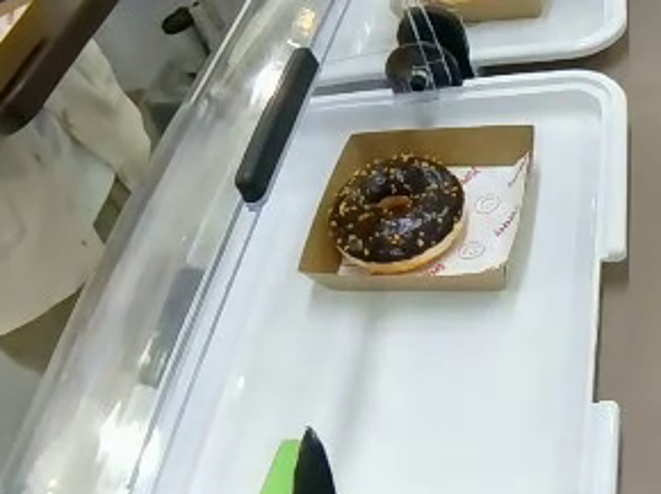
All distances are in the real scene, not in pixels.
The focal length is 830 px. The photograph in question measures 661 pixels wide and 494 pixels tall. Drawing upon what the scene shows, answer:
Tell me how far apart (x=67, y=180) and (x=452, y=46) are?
15.39 inches

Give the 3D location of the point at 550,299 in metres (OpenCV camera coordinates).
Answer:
(0.132, 0.033, 0.487)

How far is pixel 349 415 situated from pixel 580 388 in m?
0.138

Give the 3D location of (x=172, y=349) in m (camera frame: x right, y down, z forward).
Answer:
(-0.066, 0.042, 0.334)

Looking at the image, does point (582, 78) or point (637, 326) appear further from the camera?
point (582, 78)

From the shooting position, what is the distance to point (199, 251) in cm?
34.8

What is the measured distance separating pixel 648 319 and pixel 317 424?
207mm

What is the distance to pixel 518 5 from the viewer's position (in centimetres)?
67.1

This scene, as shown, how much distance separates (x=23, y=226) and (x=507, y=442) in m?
0.498

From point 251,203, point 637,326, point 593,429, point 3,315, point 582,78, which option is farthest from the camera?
point 3,315

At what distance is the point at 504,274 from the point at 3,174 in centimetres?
46.1

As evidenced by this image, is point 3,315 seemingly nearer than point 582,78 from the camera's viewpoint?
No

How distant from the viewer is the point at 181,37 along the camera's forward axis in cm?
176.7

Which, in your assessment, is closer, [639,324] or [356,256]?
[639,324]

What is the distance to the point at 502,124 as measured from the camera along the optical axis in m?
0.561

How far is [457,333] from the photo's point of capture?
498mm

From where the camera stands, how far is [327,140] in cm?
64.1

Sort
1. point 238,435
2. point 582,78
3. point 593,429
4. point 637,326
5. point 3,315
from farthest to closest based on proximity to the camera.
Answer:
point 3,315 > point 582,78 > point 238,435 > point 637,326 > point 593,429

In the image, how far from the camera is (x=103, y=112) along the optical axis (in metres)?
0.823

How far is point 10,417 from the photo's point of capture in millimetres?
1870

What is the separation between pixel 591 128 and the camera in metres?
0.557

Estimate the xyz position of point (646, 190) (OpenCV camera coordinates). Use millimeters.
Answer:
(210, -37, 524)

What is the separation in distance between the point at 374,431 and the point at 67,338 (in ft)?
0.613
